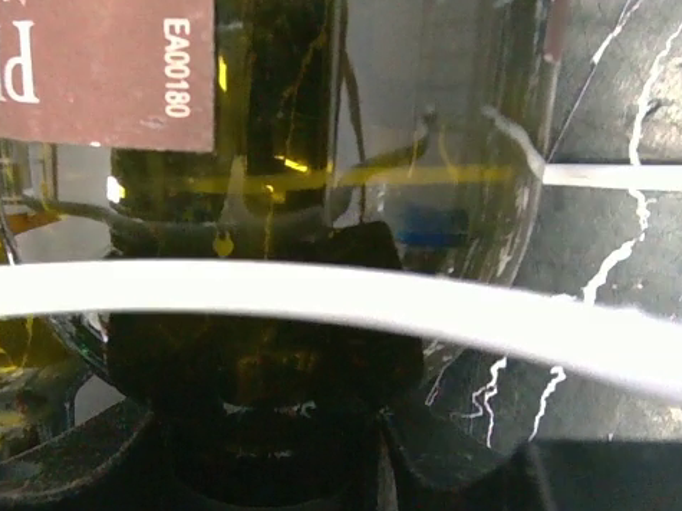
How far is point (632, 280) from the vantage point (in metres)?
0.136

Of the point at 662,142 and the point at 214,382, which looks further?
the point at 662,142

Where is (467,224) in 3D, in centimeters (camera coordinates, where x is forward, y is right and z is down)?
(8.2, 1.6, -0.4)

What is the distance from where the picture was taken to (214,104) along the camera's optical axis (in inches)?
2.67

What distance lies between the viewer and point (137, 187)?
7.1cm

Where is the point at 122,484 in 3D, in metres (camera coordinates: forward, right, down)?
(0.081, -0.029, 0.031)

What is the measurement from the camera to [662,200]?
131 mm

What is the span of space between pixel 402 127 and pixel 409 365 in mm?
35

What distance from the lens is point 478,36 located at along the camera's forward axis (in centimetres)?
7.3

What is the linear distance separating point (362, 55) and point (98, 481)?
58mm

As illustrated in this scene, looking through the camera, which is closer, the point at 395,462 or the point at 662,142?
the point at 395,462

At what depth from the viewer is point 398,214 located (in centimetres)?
7.7

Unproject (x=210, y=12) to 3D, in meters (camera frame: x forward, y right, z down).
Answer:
(0.065, -0.014, -0.025)

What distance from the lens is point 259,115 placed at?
6.9 cm

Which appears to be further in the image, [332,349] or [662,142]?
[662,142]

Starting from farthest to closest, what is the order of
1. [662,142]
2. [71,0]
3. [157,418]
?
[662,142] > [157,418] > [71,0]

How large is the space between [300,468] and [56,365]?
0.058 m

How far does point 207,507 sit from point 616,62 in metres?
0.114

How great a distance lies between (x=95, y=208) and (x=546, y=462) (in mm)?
57

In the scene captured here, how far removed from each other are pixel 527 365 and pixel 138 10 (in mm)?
116

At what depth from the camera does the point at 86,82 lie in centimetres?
6.8

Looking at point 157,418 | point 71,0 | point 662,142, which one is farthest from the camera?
point 662,142

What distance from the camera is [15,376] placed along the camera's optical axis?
11.7 cm
